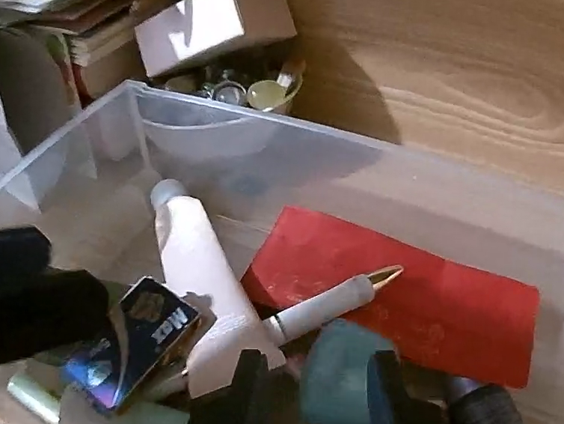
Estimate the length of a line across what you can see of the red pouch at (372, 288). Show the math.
Real span ≈ 12.5 cm
Opposite edges: (259, 249), (532, 345)
Span in pixels = √((532 − 259)² + (345 − 249)²) = 289 px
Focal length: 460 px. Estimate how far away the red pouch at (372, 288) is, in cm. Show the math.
Depth = focal length × real span / span in pixels = 460 × 12.5 / 289 = 19.9 cm
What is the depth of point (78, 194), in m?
0.211
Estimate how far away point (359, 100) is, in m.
0.300
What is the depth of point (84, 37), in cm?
22.3
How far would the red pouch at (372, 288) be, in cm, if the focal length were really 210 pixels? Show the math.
Depth = focal length × real span / span in pixels = 210 × 12.5 / 289 = 9.1 cm
